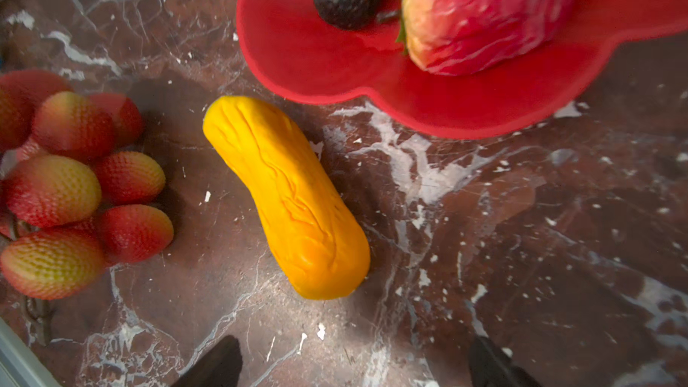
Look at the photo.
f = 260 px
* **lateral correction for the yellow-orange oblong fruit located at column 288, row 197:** left
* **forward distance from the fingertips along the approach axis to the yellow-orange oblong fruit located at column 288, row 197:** 4.7cm
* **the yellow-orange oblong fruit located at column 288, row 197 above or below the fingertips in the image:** above
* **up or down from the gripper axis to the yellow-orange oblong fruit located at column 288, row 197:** up
